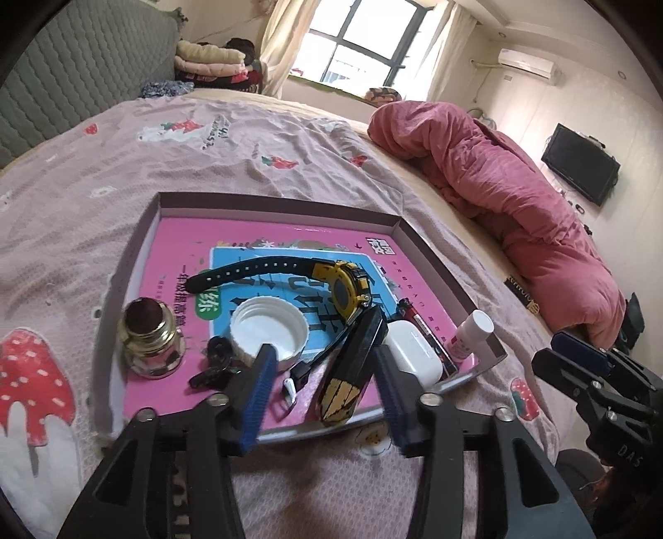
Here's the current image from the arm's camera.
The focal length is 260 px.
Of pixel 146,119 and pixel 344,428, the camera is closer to pixel 344,428.
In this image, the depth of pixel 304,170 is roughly 43.7 centimetres.
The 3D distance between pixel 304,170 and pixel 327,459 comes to 44.3 centimetres.
